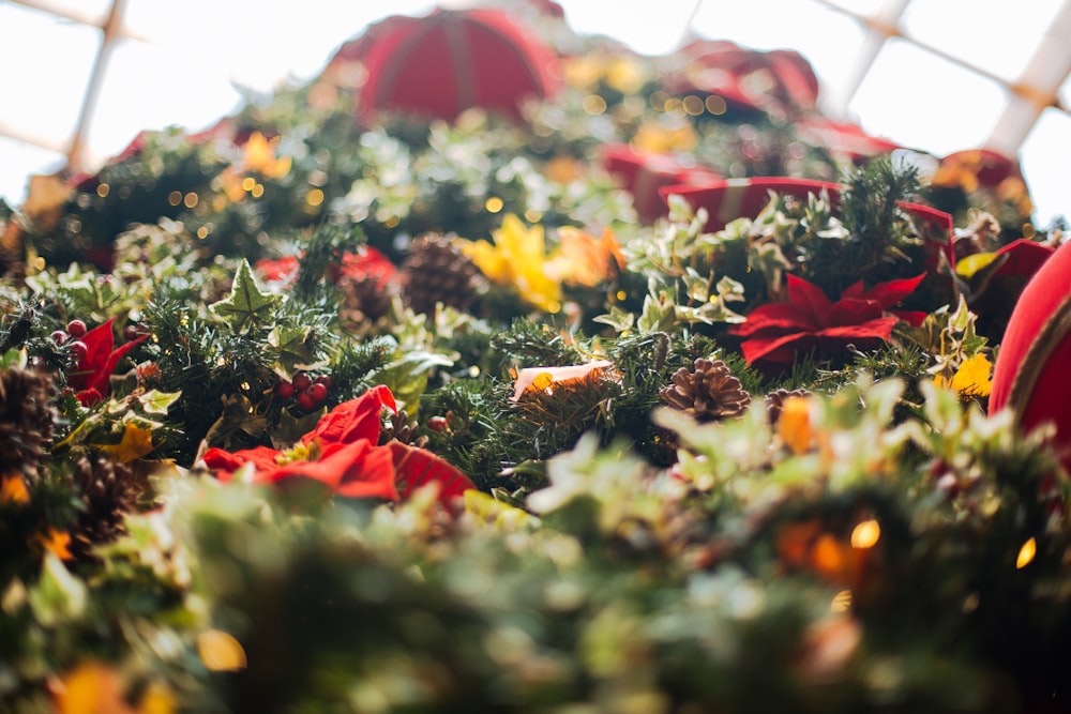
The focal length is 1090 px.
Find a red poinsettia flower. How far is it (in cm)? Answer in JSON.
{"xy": [349, 456], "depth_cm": 67.6}
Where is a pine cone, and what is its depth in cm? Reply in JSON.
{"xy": [103, 501], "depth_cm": 68.7}
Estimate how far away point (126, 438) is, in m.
0.777
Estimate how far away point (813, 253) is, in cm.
93.5
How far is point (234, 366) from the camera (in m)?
0.825
